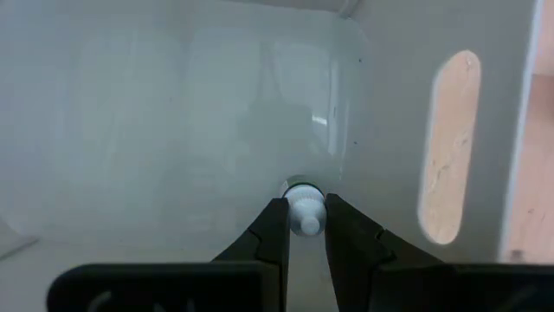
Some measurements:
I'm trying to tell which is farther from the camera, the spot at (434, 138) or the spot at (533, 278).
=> the spot at (434, 138)
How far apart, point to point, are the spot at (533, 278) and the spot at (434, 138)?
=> 12.4 cm
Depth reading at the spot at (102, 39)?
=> 13.1 cm
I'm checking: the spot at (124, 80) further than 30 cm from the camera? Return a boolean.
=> false
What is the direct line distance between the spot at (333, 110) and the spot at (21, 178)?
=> 15.7 cm
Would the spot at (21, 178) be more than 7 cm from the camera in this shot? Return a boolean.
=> true
